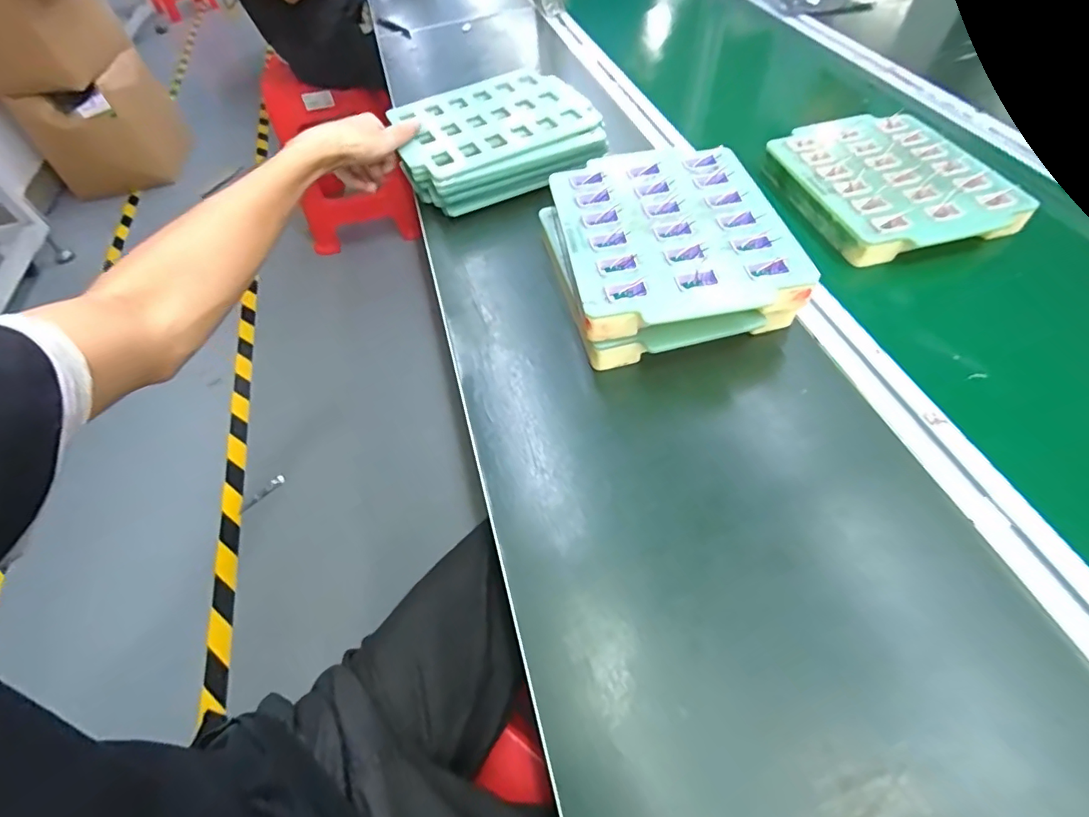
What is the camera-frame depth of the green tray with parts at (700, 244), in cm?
43.5
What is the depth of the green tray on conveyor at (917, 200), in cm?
53.1
